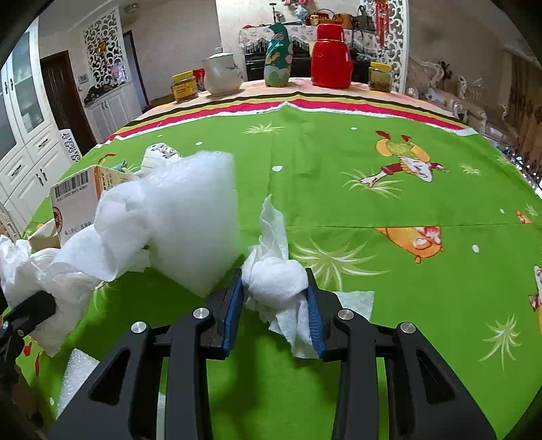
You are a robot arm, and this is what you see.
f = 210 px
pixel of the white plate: not in the image
nearest pick (the balled white tissue @ [274, 283], the spot at pixel [324, 128]): balled white tissue @ [274, 283]
